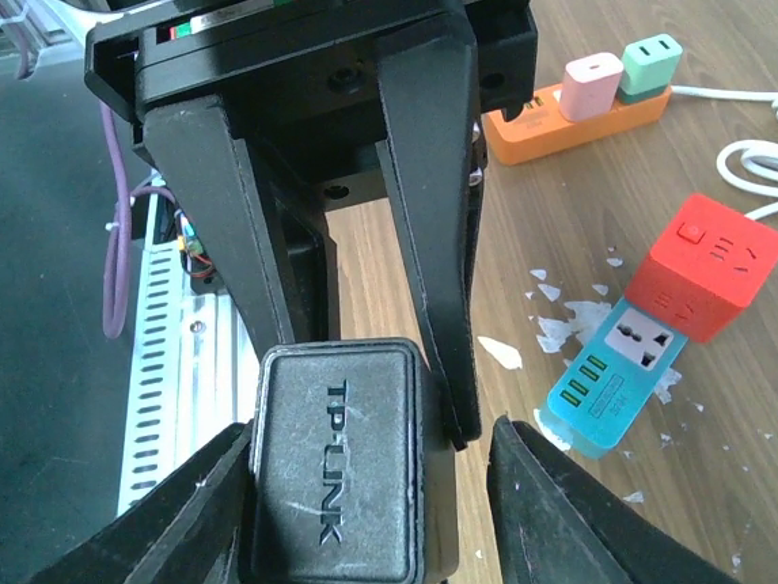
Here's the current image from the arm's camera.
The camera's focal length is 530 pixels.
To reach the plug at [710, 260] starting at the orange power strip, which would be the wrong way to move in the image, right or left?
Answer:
left
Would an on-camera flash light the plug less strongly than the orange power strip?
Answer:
no
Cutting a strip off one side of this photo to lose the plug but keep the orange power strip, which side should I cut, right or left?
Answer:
right
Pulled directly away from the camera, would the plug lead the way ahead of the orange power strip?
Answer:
no
